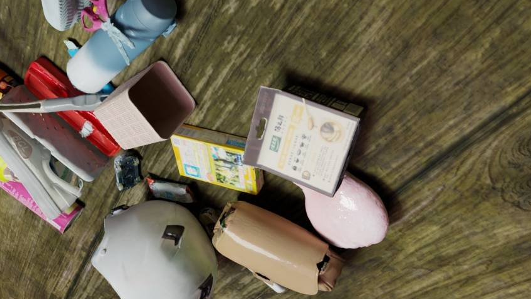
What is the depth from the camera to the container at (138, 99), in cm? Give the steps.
Opposite edges: (112, 137), (182, 84)
Actual size across the view ≈ 12.9 cm
Size in pixels = sqrt((182 - 112)^2 + (137 - 84)^2) = 88 px
Focal length ≈ 580 px
Depth = focal length * actual size / size in pixels = 580 * 12.9 / 88 = 85.0 cm
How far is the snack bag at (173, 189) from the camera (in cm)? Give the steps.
Opposite edges: (147, 185), (195, 197)
Actual size across the view ≈ 8.4 cm
Size in pixels = sqrt((195 - 147)^2 + (197 - 185)^2) = 49 px
Depth = focal length * actual size / size in pixels = 580 * 8.4 / 49 = 99.4 cm
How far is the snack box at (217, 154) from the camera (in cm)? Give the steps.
Opposite edges: (172, 149), (262, 171)
Actual size across the view ≈ 14.0 cm
Size in pixels = sqrt((262 - 172)^2 + (171 - 149)^2) = 93 px
Depth = focal length * actual size / size in pixels = 580 * 14.0 / 93 = 87.3 cm
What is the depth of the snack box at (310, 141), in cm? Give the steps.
Opposite edges: (251, 121), (350, 152)
Actual size across the view ≈ 13.1 cm
Size in pixels = sqrt((350 - 251)^2 + (152 - 121)^2) = 104 px
Depth = focal length * actual size / size in pixels = 580 * 13.1 / 104 = 73.1 cm
